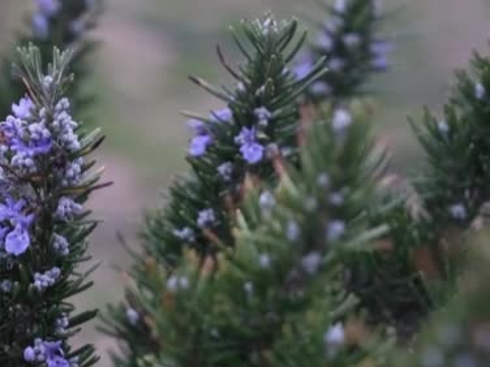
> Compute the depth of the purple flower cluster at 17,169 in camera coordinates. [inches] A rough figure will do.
23 in from the camera.
